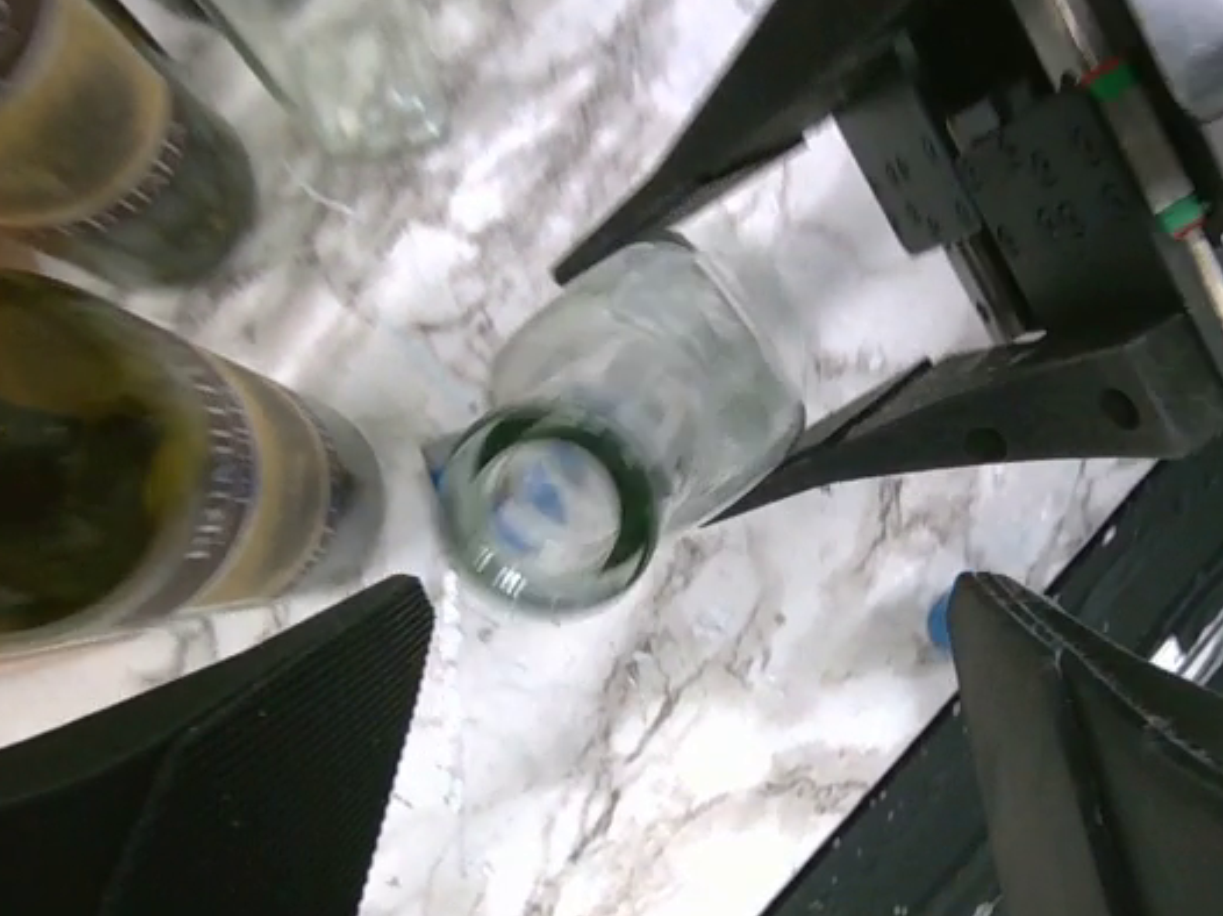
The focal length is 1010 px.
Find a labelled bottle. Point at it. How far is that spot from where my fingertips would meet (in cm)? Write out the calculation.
Where the fingertips would meet: at (688, 595), depth: about 14.9 cm
Labelled bottle: at (33, 480), depth: about 16.8 cm
Ahead = object depth - fingertip depth = 16.8 - 14.9 = 1.9 cm
Right of the fingertips: about -11.1 cm
Down from the fingertips: about -1.7 cm
Straight-line distance = sqrt(ahead^2 + right^2 + down^2) = sqrt(1.9^2 + (-11.1)^2 + (-1.7)^2) = 11.4 cm
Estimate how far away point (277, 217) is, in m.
0.372
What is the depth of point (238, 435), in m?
0.219
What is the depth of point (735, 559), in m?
0.384
